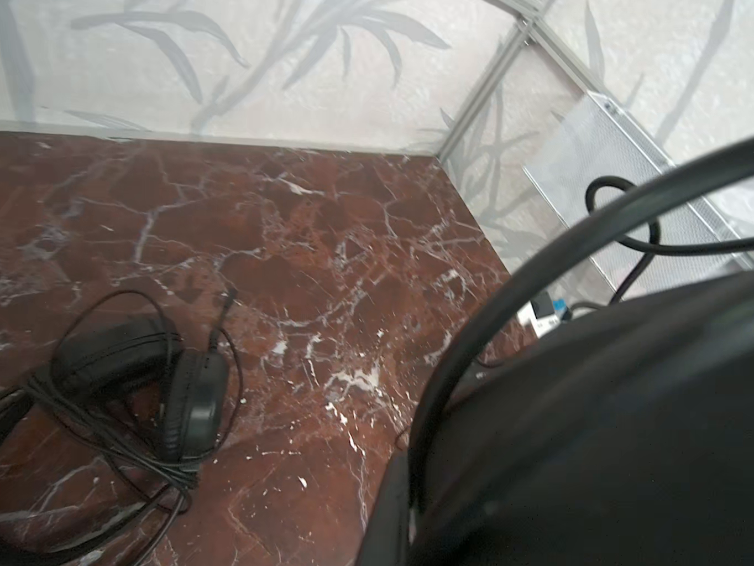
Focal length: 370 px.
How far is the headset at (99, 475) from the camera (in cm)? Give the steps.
Physical span ≈ 17.5 cm
Endpoints: (21, 386), (159, 542)
Span in pixels = √((159 - 21)² + (542 - 386)²) = 208 px
Distance from the camera = focal length × physical span / span in pixels = 370 × 17.5 / 208 = 31.1 cm
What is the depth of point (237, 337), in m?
0.49
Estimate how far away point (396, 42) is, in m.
0.72
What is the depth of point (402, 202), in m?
0.82
